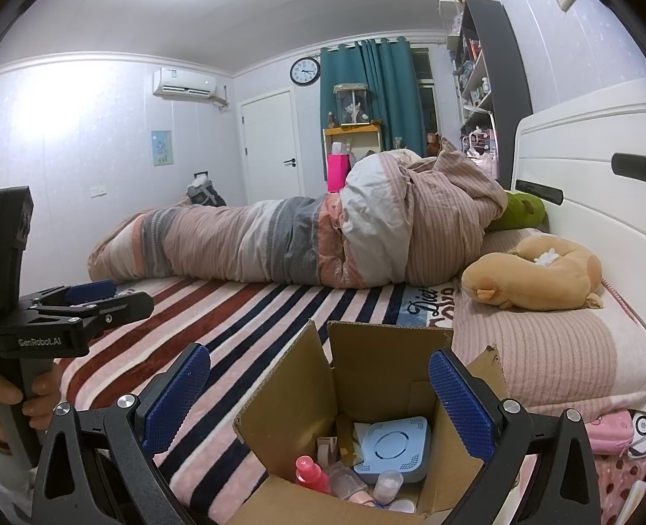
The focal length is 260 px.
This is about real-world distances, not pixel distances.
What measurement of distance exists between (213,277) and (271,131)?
2.990 metres

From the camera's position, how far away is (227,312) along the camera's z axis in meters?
0.657

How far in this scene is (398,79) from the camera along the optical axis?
2.310 metres

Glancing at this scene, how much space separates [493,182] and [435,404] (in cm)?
60.4

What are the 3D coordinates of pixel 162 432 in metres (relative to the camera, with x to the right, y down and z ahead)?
(-0.052, 0.055, 0.060)

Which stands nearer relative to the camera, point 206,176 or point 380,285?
point 380,285

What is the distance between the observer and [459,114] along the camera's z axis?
2.278m

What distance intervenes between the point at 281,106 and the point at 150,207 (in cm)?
205.8

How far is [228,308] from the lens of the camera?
0.678 m

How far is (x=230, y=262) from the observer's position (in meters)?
0.771

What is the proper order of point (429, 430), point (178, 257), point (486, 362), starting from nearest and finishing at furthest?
1. point (486, 362)
2. point (429, 430)
3. point (178, 257)

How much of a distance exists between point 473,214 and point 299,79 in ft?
10.439

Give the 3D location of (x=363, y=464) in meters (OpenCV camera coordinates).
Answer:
(0.046, 0.219, 0.222)

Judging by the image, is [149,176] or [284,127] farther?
[284,127]

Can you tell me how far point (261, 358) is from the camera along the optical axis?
0.472 metres

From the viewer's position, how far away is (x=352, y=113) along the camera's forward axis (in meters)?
2.558

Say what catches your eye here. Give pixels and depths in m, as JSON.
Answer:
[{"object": "red-capped bottle", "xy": [311, 474], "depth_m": 0.164}]

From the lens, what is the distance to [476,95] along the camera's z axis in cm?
154.5
